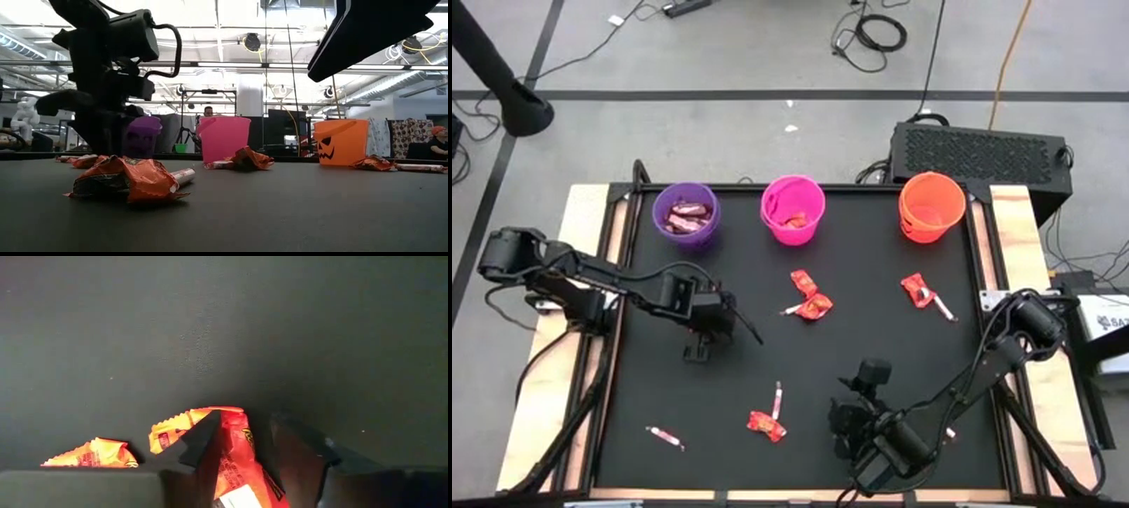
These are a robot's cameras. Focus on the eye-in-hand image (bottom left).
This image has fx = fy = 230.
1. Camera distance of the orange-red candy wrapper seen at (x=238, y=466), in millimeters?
It's about 102 mm away.
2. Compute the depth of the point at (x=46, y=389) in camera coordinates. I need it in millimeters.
I'd say 124 mm.
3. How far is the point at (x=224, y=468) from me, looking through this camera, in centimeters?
About 10.1 cm.
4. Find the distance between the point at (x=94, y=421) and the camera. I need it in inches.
I'd estimate 4.8 in.
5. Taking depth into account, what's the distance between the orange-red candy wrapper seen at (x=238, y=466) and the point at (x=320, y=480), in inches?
It comes to 1.8 in.
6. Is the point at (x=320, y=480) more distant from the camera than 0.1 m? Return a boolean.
False
